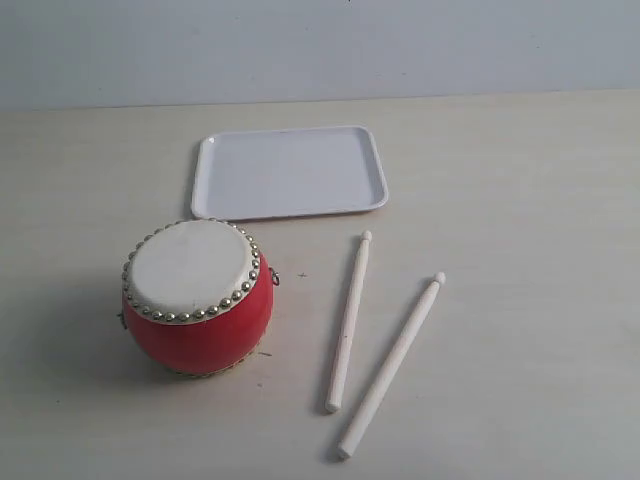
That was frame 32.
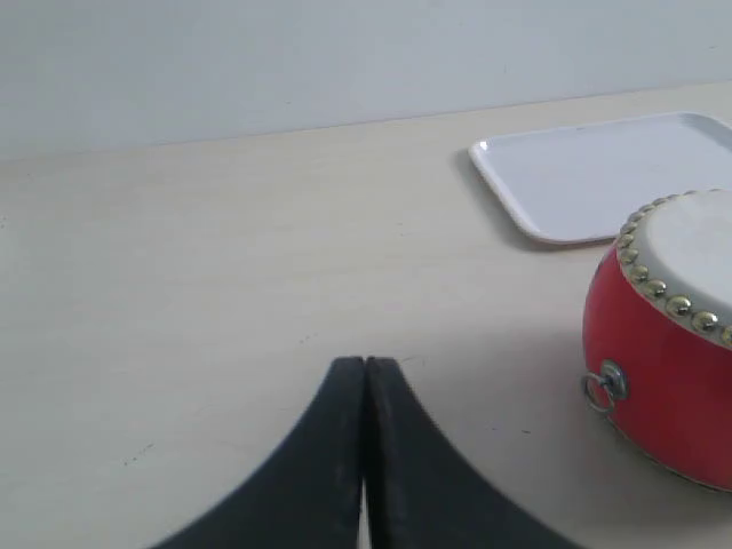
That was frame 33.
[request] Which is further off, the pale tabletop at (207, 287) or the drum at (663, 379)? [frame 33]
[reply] It would be the pale tabletop.
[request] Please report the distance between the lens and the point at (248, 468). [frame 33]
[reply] The depth is 30.1 centimeters.
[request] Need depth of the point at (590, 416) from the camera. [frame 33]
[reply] Approximately 30.8 centimeters.
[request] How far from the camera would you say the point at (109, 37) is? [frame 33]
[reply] About 60.0 centimeters.
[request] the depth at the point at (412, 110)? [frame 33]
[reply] Its depth is about 67.8 centimeters.
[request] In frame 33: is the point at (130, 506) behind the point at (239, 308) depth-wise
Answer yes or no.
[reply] no
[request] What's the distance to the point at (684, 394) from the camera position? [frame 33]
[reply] 23.6 centimeters.
